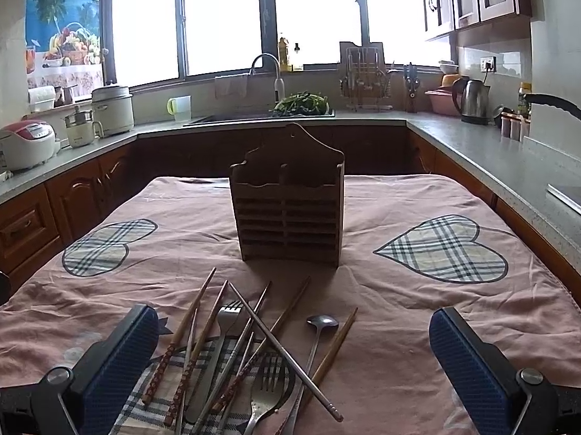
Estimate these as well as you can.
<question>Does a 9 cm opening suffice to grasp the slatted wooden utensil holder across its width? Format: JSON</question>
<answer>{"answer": false}</answer>
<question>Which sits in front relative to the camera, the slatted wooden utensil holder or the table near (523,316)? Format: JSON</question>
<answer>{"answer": "table"}</answer>
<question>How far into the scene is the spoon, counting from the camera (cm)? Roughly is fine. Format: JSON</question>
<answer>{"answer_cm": 29}</answer>
